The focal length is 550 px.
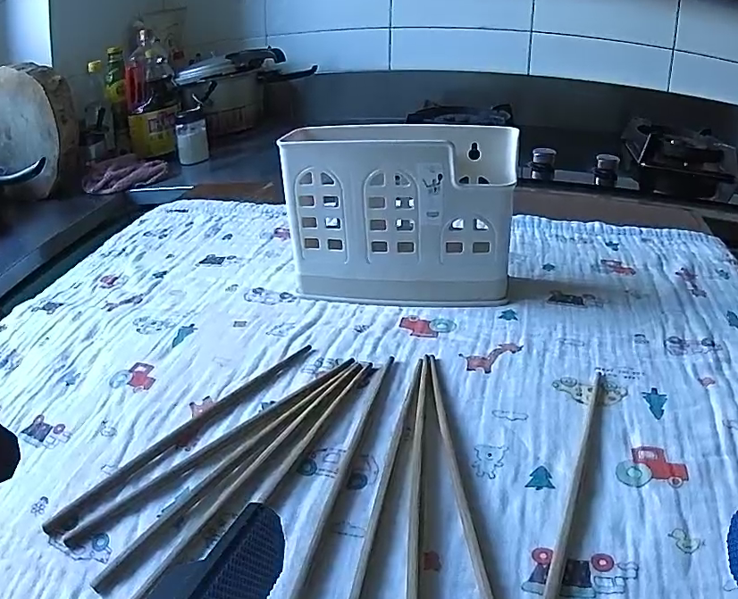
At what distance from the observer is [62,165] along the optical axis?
964 mm

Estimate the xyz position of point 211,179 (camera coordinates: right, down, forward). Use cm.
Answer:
(-29.1, -21.6, 95.5)

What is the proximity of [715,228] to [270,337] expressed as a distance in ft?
2.169

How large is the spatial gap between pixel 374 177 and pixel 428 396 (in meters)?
0.180

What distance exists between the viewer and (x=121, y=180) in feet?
3.187

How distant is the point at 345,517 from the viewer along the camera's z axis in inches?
11.06

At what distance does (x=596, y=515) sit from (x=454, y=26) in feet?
3.894

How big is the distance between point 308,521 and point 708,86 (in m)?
1.269

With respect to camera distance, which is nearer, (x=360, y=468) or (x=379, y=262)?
(x=360, y=468)

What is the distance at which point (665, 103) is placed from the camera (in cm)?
107.5

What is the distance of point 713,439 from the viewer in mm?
293

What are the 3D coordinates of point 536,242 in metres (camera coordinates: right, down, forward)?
(0.180, -0.064, 0.578)

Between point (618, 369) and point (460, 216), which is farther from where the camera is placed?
point (460, 216)

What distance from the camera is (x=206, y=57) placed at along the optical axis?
123.5cm

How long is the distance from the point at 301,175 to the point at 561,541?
33.9 cm

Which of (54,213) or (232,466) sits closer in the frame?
(232,466)

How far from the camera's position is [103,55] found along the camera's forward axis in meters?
1.138

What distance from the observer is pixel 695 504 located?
0.252 meters

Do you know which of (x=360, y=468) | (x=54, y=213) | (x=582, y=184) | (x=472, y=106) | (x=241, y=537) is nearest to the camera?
(x=241, y=537)

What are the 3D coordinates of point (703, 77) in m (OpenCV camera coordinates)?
(0.735, -0.546, 1.031)

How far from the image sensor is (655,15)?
3.296 feet

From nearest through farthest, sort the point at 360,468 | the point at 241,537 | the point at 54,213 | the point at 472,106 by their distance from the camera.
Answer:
the point at 241,537
the point at 360,468
the point at 54,213
the point at 472,106

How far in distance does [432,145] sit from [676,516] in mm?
306
